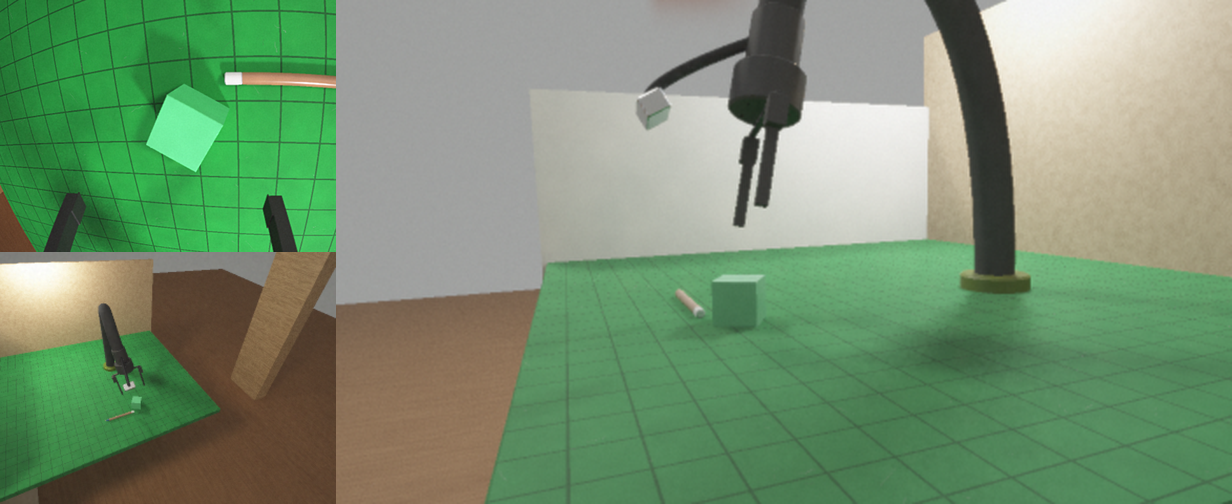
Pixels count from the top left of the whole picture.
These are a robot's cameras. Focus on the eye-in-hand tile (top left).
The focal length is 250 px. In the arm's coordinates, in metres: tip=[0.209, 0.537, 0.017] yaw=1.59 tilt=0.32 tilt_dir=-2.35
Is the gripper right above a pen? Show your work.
Pen: at (301, 80)
Where the gripper would land: (195, 153)
Error right in the image ≈ 0.079 m
Error up in the image ≈ 0.059 m
Image right, in the arm's axes = (cos(yaw), sin(yaw)) = (cos(1.59), sin(1.59)) = (-0.019, 1.000)
Image up, in the arm's axes = (-sin(yaw), cos(yaw)) = (-1.000, -0.019)
Move = error right * image right + error up * image up = 0.079 * (-0.019, 1.000) + 0.059 * (-1.000, -0.019) = (-0.061, 0.078) m
Target = tip + move = (0.209, 0.537) + (-0.061, 0.078) = (0.148, 0.615) m
Distance to move = sqrt((-0.061)^2 + 0.078^2) = 0.099 m
Lined up (within 0.02 m)? 0.099 >= 0.02, so no
